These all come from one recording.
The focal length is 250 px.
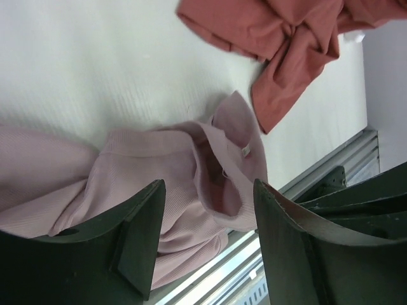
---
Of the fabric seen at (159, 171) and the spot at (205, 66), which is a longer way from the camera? spot at (205, 66)
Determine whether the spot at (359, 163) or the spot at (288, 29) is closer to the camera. spot at (288, 29)
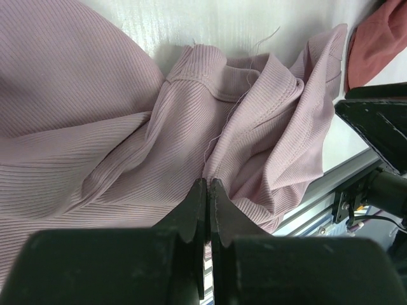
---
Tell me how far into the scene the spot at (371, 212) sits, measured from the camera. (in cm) 46.3
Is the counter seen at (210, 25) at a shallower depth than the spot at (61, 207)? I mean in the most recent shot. no
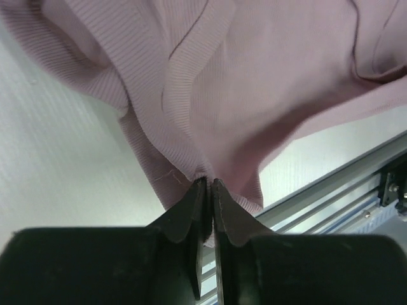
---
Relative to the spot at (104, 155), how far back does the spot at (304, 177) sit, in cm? 10.7
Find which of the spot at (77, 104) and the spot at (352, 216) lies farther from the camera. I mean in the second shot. spot at (352, 216)
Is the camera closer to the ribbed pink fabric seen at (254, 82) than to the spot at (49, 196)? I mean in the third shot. no
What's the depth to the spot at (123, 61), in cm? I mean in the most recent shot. 10.1
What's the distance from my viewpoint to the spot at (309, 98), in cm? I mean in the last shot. 21.5
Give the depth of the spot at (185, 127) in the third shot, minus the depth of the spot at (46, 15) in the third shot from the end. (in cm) -4.5
